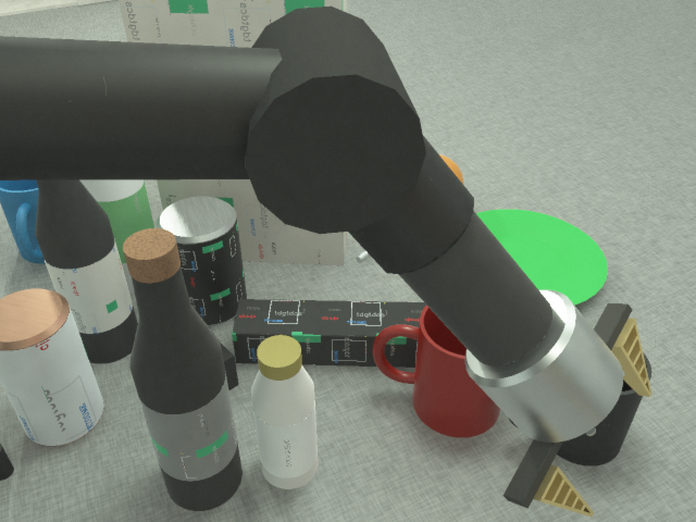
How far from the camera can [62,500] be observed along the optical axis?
501mm

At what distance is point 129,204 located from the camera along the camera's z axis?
629 mm

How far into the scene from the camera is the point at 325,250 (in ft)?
2.335

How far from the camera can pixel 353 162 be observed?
0.248 m

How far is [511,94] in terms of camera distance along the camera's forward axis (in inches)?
41.79

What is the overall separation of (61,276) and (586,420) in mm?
424

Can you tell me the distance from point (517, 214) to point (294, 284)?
276mm

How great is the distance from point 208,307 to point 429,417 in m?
0.232

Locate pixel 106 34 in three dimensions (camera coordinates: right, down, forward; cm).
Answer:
(-47.9, -44.9, 129.1)

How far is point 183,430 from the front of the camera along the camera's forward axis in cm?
43.4

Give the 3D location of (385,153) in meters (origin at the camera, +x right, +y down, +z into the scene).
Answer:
(0.014, -0.040, 0.248)

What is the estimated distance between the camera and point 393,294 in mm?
688

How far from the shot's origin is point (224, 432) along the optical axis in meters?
0.461

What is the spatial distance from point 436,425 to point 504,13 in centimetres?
105.9

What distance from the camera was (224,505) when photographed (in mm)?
499

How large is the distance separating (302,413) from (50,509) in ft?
0.702

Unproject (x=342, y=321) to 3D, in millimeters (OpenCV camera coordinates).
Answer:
(-5, 55, 599)
